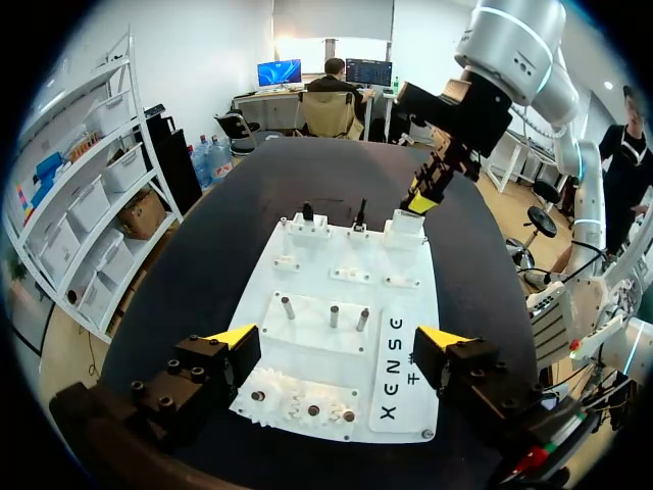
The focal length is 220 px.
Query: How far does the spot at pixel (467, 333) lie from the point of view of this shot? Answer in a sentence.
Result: The range from the camera to the spot at pixel (467, 333) is 23.1 centimeters.
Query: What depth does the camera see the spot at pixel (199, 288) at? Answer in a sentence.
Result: From the viewpoint of this photo, the spot at pixel (199, 288) is 26.6 centimeters away.
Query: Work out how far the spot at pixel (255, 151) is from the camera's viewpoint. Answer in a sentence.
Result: From the viewpoint of this photo, the spot at pixel (255, 151) is 62.0 centimeters away.
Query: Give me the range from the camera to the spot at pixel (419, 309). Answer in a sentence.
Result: The z-distance from the camera to the spot at pixel (419, 309) is 25.5 centimeters.
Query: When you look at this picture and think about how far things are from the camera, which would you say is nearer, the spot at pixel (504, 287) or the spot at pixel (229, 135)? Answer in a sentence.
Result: The nearer to the camera, of the spot at pixel (504, 287) and the spot at pixel (229, 135), is the spot at pixel (504, 287).
